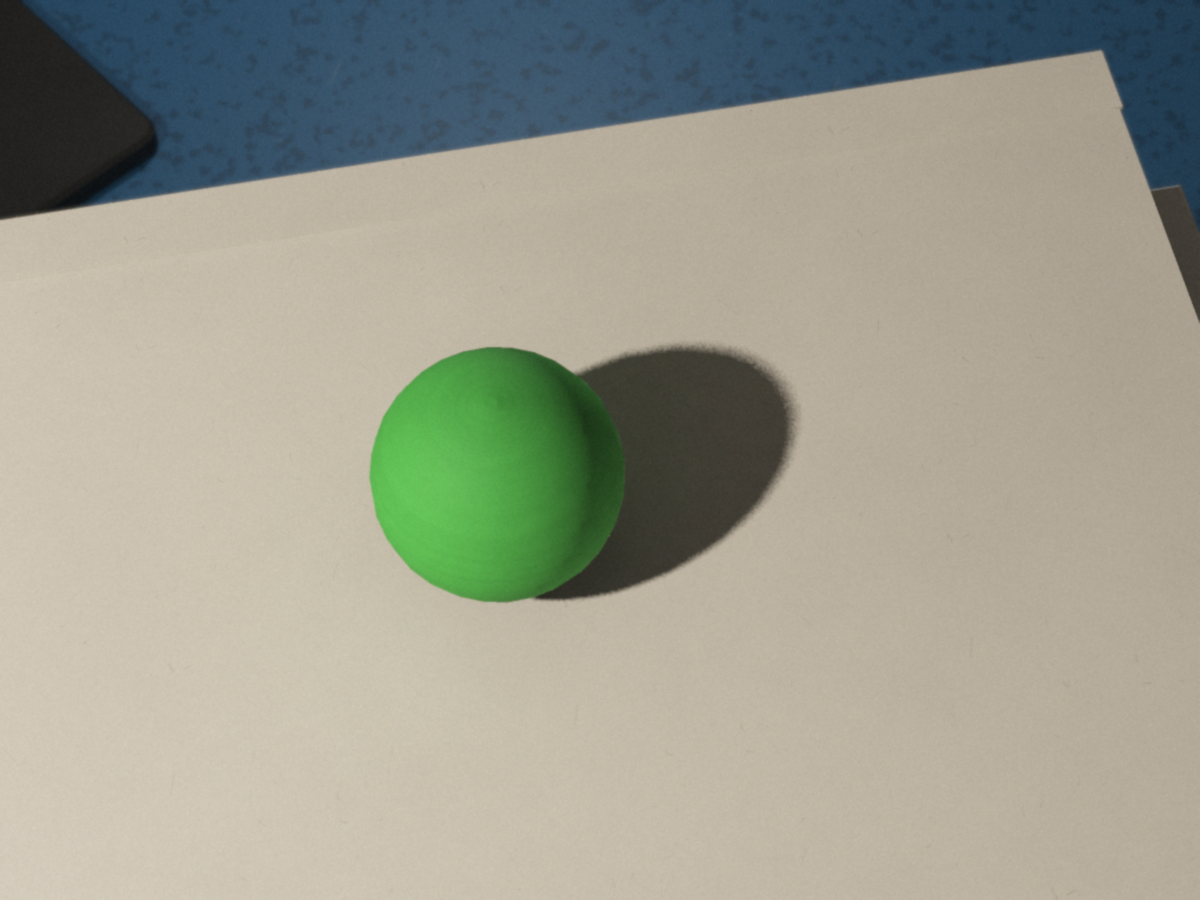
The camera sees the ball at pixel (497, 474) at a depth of forty centimetres.
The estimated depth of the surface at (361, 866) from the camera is forty-one centimetres.
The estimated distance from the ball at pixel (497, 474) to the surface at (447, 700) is four centimetres.
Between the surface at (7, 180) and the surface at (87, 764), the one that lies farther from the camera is the surface at (7, 180).
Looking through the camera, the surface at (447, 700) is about forty-two centimetres away.
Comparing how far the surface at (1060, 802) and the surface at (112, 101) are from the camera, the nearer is the surface at (1060, 802).
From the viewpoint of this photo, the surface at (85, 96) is one hundred seven centimetres away.
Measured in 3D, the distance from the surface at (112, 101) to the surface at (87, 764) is sixty-eight centimetres.
